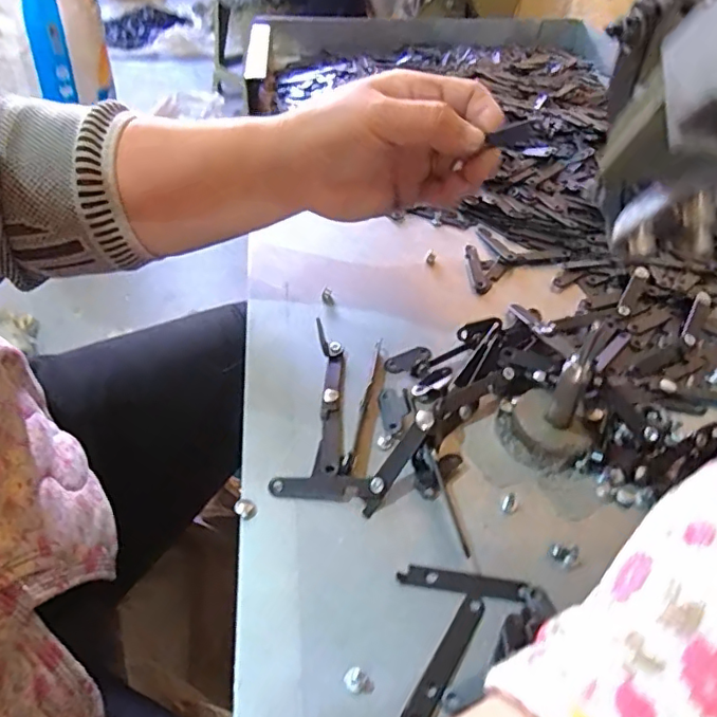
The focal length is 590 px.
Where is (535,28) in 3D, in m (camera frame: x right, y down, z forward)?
(0.218, -0.407, 0.728)

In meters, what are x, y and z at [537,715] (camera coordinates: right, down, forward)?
(0.039, 0.078, 0.129)

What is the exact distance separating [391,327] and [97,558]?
228mm

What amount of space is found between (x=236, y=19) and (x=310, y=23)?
2109 millimetres

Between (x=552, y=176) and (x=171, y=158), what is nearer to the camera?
(x=171, y=158)

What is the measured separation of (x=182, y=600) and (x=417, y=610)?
427mm

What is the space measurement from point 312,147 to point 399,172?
0.055 metres

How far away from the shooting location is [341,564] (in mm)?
244

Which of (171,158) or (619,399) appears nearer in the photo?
(619,399)

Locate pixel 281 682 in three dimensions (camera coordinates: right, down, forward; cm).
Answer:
(-2.7, 11.6, 21.1)

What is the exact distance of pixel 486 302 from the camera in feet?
1.231

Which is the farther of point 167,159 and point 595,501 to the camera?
point 167,159

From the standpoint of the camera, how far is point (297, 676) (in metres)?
0.212

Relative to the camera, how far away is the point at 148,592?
564 mm

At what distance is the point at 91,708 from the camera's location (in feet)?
1.015

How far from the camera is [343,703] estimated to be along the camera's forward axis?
20.6cm

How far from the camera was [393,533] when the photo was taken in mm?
255

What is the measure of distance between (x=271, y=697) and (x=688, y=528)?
0.489 feet

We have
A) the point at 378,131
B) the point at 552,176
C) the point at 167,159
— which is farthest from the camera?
the point at 552,176

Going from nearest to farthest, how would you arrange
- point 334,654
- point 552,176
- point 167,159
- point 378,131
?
point 334,654
point 378,131
point 167,159
point 552,176

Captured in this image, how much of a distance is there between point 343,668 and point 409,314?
205 millimetres

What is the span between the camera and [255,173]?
321 millimetres

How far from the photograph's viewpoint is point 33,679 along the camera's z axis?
0.289 m
